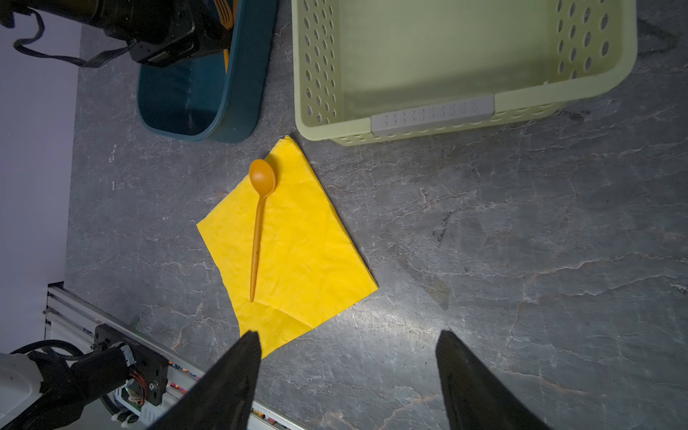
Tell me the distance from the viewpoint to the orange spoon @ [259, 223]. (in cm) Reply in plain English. About 31.4 cm.
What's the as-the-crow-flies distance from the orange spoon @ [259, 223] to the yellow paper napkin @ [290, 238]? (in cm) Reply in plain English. That's roughly 5.1 cm.
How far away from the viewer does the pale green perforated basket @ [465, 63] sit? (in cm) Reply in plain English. It's about 22.7 cm away.
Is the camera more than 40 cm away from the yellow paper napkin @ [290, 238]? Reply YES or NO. NO
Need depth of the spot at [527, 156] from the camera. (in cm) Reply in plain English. Approximately 21.1 cm.
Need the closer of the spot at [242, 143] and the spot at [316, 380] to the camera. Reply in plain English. The spot at [316, 380].
